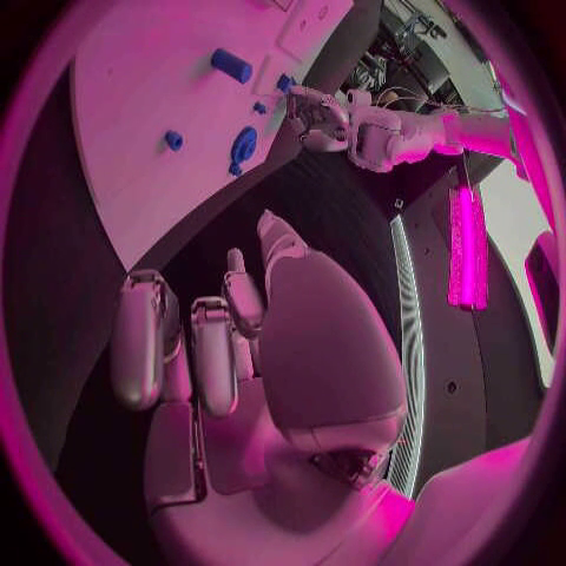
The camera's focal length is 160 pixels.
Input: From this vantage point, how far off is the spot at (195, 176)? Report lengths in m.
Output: Along the camera's viewing axis, the spot at (195, 176) is 0.195 metres out.
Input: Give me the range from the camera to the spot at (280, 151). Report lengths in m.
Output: The spot at (280, 151) has a depth from the camera of 0.477 metres.
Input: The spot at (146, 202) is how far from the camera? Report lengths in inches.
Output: The spot at (146, 202) is at a depth of 5.4 inches.
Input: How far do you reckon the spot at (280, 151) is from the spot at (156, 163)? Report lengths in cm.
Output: The segment joining the spot at (280, 151) and the spot at (156, 163) has a length of 46.5 centimetres.
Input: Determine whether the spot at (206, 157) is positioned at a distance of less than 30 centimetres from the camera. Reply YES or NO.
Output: YES
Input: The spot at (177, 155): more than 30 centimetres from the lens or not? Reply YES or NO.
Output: NO
